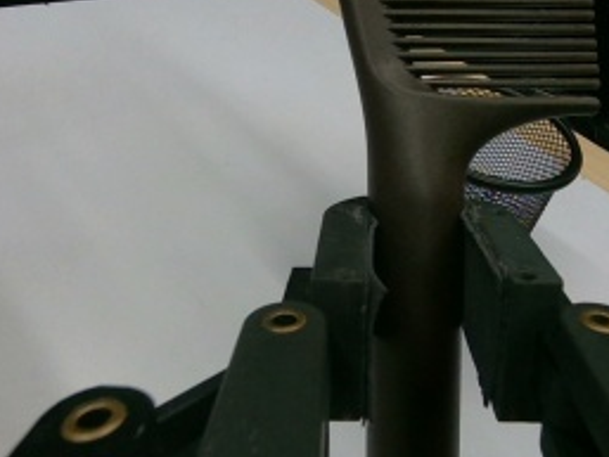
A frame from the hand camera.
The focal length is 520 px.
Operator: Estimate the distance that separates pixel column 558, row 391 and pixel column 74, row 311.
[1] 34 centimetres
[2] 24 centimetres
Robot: 2
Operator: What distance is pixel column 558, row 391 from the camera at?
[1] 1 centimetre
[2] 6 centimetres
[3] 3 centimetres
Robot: 2
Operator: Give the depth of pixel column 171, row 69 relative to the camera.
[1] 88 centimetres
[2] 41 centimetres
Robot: 2
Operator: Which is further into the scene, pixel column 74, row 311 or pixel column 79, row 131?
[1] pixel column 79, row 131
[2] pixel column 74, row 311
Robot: 1
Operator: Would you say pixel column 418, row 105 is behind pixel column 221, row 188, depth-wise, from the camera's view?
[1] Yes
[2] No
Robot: 2
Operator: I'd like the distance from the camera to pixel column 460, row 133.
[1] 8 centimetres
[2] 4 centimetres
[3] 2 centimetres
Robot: 1
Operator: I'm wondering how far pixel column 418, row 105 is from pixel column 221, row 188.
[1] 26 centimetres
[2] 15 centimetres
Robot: 1
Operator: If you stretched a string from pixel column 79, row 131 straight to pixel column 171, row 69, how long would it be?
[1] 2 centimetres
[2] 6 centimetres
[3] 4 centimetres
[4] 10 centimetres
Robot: 4
